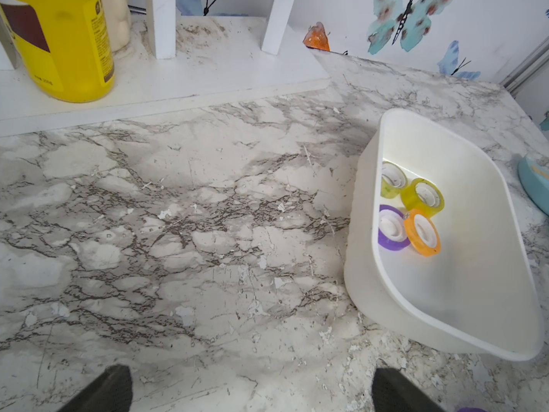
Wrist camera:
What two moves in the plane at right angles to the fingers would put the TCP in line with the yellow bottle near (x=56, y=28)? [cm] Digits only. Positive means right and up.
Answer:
[-14.4, 12.8]
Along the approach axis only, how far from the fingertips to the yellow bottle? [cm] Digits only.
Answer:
17.2
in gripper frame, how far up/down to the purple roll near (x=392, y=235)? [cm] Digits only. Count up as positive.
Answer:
-4.5
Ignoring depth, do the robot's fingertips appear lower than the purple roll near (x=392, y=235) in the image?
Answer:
yes
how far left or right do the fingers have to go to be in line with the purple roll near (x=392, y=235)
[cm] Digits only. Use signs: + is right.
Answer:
15.7
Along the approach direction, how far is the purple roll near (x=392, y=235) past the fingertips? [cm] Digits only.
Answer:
19.4
